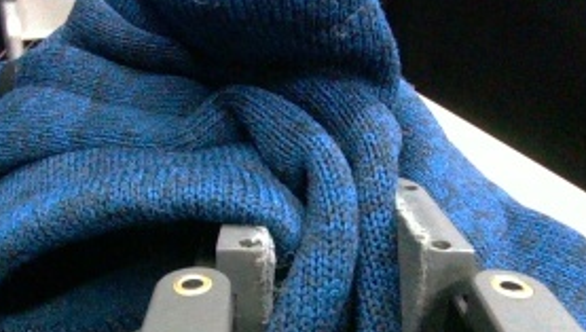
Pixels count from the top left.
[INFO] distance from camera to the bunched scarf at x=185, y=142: 9.4 centimetres
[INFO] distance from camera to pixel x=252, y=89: 9.6 centimetres
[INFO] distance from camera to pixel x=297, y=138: 9.1 centimetres
